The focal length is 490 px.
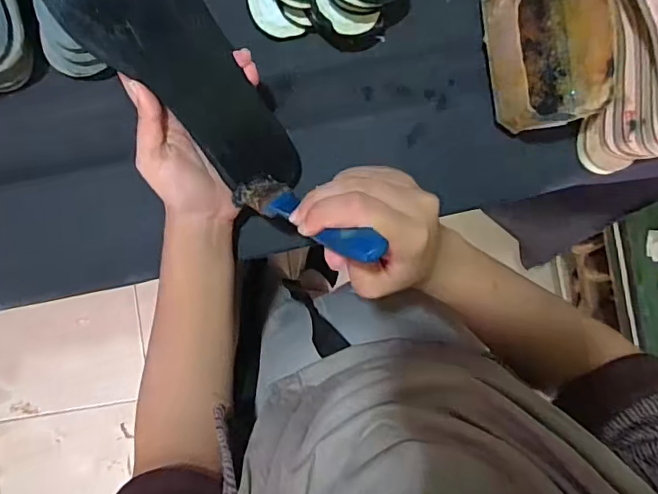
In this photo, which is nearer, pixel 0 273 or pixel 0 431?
pixel 0 273

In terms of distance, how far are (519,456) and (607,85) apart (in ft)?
0.903

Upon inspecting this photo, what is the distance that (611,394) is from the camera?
0.372 meters

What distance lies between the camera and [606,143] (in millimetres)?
416

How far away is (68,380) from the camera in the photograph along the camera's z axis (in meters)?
1.327

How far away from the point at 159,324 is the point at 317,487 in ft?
0.616

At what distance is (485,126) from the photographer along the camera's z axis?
1.423ft

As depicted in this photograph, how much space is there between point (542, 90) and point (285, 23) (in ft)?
0.734

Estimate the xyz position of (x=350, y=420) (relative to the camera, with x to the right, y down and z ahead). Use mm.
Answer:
(12, 98, 285)

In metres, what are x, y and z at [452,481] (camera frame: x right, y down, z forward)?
(0.060, 0.114, 0.250)

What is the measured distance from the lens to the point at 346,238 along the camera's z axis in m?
0.256

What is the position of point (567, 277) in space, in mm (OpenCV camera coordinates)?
(545, 67, 1156)

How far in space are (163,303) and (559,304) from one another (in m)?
0.293

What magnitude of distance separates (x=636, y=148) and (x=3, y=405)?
4.909ft

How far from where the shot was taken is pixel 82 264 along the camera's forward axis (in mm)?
693

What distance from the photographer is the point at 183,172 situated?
0.339 m

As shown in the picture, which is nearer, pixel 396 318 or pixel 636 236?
pixel 396 318

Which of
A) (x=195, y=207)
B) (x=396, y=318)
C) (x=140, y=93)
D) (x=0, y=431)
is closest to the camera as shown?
(x=140, y=93)

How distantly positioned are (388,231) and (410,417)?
108mm

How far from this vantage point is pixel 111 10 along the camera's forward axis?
29.3 centimetres

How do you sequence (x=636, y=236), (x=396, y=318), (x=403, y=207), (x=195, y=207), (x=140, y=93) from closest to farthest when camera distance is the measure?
(x=403, y=207)
(x=140, y=93)
(x=195, y=207)
(x=396, y=318)
(x=636, y=236)

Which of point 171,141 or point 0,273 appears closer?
point 171,141

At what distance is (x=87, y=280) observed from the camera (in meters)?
0.705
